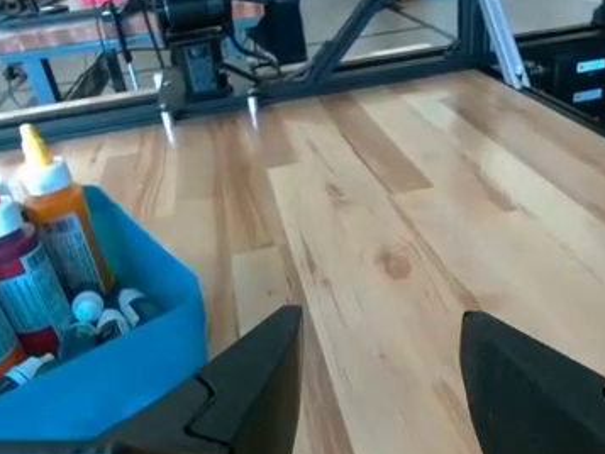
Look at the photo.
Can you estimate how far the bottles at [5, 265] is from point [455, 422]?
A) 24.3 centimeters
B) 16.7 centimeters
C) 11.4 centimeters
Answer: A
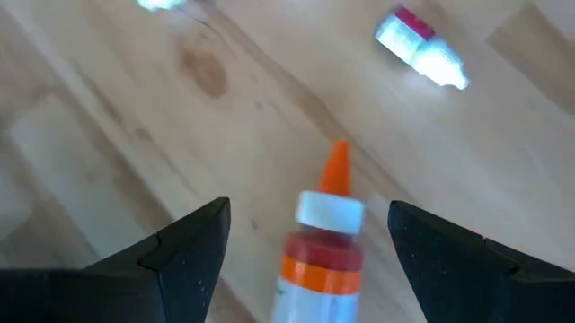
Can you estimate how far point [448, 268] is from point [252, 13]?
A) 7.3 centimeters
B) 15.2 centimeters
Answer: B
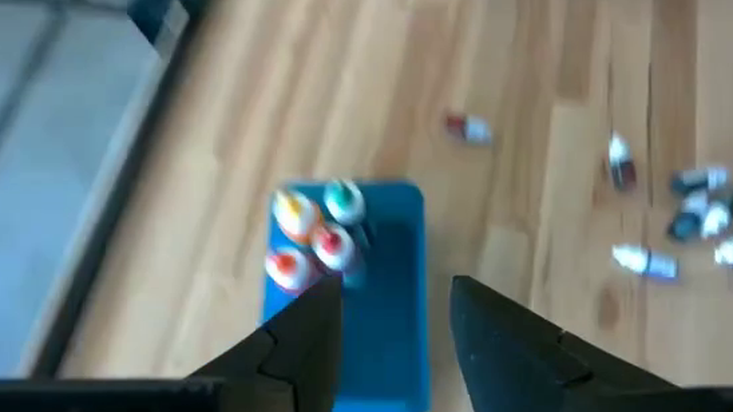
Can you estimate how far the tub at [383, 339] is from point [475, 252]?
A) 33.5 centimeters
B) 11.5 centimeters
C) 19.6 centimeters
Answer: B
